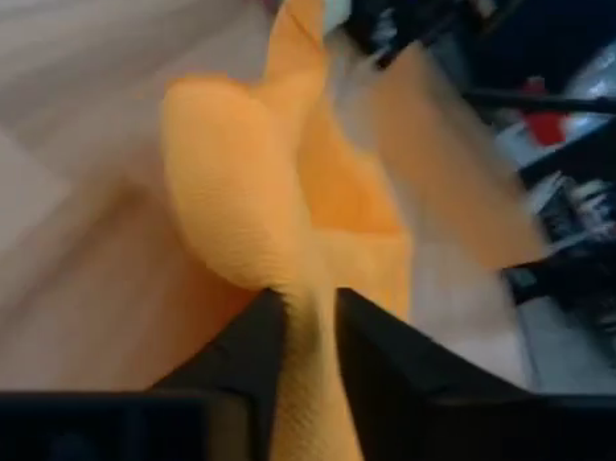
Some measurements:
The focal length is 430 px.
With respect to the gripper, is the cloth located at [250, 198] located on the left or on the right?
left
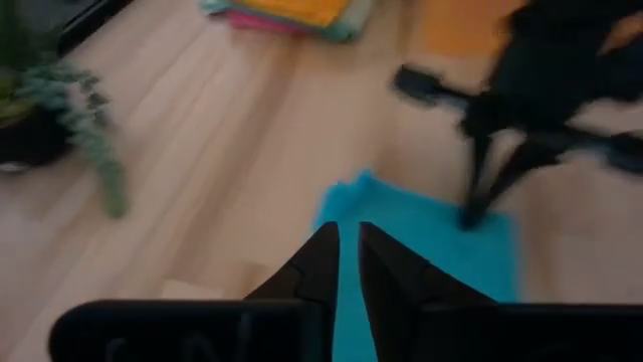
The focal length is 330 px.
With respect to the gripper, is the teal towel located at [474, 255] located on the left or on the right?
right
